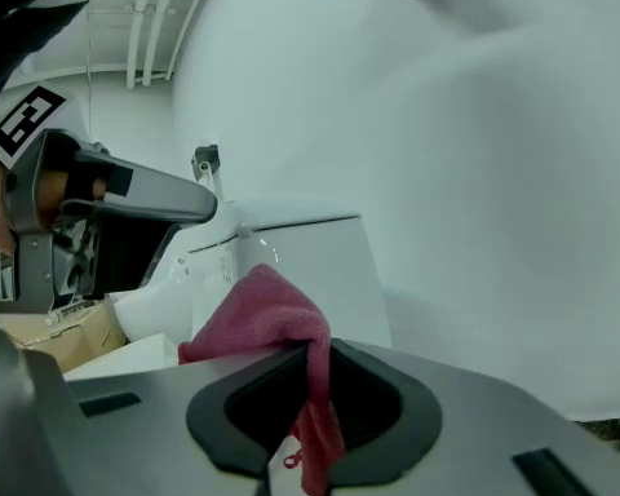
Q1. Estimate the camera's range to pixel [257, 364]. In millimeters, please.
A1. 75 millimeters

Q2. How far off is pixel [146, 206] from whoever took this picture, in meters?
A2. 0.100 meters

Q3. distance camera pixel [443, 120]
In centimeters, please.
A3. 24.5 centimeters

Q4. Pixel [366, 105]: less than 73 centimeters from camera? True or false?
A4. true

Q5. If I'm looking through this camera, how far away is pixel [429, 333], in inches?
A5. 13.8 inches

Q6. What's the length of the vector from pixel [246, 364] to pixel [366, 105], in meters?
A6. 0.447 meters

